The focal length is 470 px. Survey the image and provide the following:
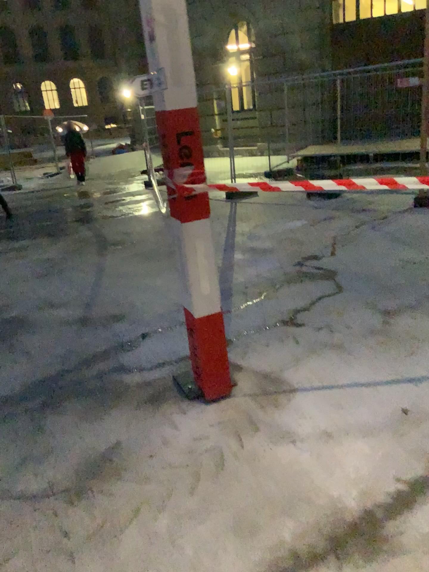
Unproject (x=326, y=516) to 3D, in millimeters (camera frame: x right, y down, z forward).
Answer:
(434, 909, 1827)

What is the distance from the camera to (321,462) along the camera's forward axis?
2.11 m

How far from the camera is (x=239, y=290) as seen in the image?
169 inches

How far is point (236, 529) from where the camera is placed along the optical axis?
1.80m

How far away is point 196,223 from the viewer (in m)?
2.24

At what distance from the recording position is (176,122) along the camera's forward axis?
7.10 feet

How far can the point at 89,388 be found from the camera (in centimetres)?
285

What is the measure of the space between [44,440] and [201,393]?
0.84 metres

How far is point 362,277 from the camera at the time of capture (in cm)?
432

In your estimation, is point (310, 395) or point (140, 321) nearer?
point (310, 395)

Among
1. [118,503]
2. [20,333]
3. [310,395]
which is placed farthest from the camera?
[20,333]

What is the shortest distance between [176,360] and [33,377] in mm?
915

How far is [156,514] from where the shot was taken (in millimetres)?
1898

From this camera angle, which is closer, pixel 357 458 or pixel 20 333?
pixel 357 458

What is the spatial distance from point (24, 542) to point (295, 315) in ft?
7.91

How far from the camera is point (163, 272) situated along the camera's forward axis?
481cm

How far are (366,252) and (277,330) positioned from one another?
2018mm

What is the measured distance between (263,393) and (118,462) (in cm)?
88

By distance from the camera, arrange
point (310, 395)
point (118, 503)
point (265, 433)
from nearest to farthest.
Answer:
point (118, 503) < point (265, 433) < point (310, 395)

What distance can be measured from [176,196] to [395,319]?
78.6 inches

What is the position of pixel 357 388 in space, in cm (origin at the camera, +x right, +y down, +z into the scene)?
(80, 60, 263)

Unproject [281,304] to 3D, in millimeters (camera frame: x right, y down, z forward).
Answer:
(559, 198, 3902)
